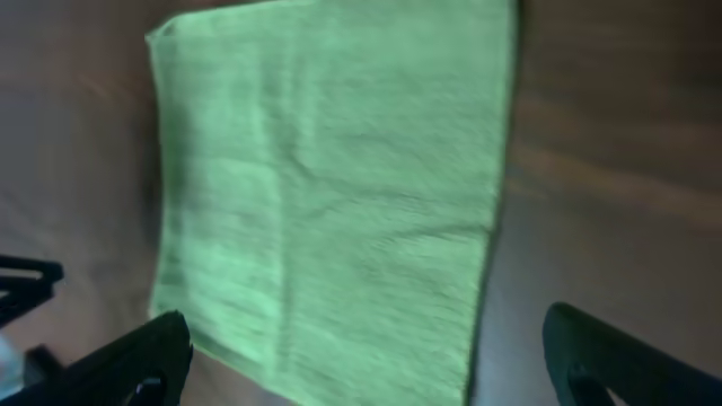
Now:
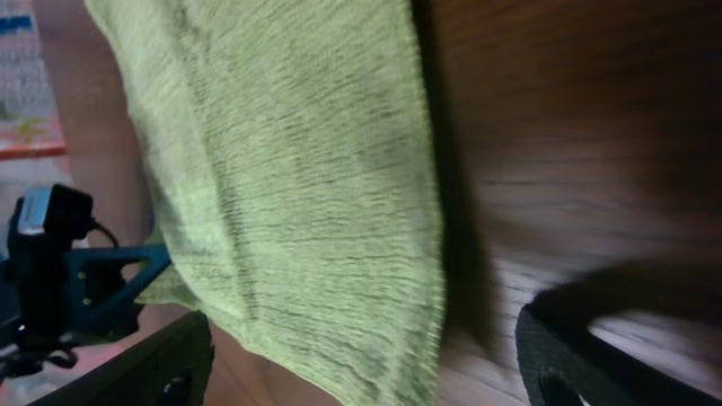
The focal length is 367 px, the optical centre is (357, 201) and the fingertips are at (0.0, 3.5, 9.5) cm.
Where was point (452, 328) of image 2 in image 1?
out of view
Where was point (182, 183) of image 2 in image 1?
[225, 245]
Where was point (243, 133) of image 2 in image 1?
[324, 255]
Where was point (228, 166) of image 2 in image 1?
[299, 266]
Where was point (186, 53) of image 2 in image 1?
[286, 178]
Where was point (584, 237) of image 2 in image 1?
out of view
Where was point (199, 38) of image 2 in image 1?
[304, 175]
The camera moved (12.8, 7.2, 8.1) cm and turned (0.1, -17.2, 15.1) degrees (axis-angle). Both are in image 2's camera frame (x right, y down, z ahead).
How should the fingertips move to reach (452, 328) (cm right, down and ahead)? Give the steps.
In image 1: out of view, so can't triangulate
Depth by eye ≈ 11.2 cm
Right of the camera = (x - centre x) × depth / focal length = (452 - 357) × 11.2 / 367 = 2.9 cm
Down from the camera = (y - centre y) × depth / focal length = (328 - 201) × 11.2 / 367 = 3.9 cm
From the fingertips = (right, down, depth) - fingertips = (2.9, 3.9, 11.2) - (0.0, 3.5, 9.5) = (2.9, 0.4, 1.7) cm
Would the fingertips close on that exact spot? maybe
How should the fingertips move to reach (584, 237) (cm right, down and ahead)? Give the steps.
In image 1: out of view, so can't triangulate
Depth by eye ≈ 8.1 cm
Right of the camera = (x - centre x) × depth / focal length = (584 - 357) × 8.1 / 367 = 5.0 cm
Down from the camera = (y - centre y) × depth / focal length = (237 - 201) × 8.1 / 367 = 0.8 cm
From the fingertips = (right, down, depth) - fingertips = (5.0, 0.8, 8.1) - (0.0, 3.5, 9.5) = (5.0, -2.7, -1.4) cm
Would the fingertips close on that exact spot? no
